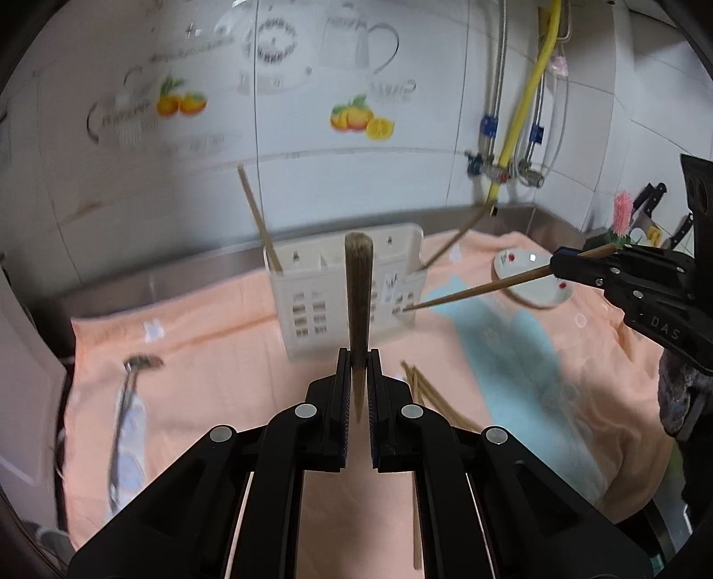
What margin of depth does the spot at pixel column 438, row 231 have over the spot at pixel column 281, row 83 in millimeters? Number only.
225
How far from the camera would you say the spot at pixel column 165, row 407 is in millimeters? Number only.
256
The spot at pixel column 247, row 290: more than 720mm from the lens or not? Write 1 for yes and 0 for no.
0
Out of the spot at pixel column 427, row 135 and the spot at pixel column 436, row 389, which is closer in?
spot at pixel column 436, row 389
